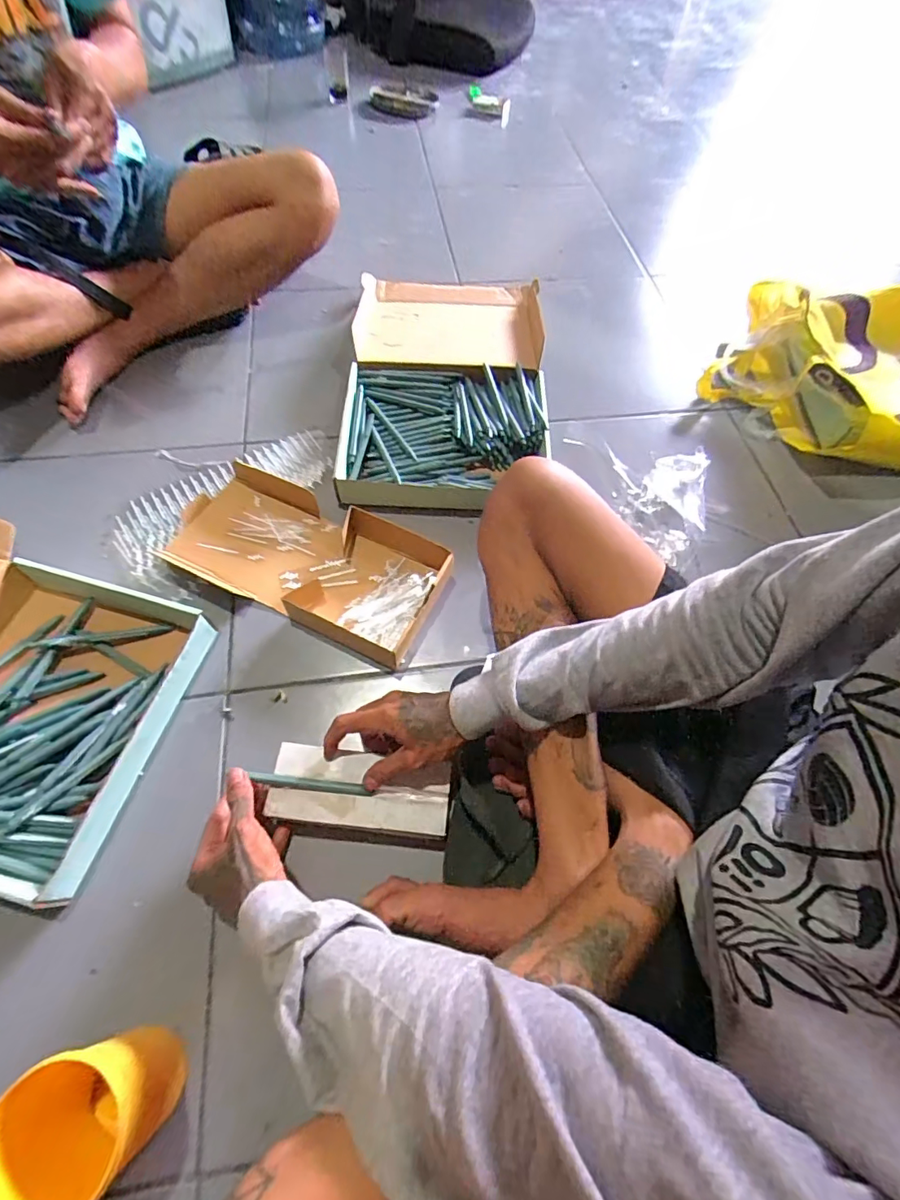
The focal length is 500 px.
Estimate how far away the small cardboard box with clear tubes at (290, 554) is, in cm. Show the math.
Endpoints: (191, 504), (430, 619)
Physical span ≈ 35.3 cm
Span in pixels = √((430 - 191)² + (619 - 504)²) = 265 px
Distance = focal length × physical span / span in pixels = 500 × 35.3 / 265 = 66.6 cm
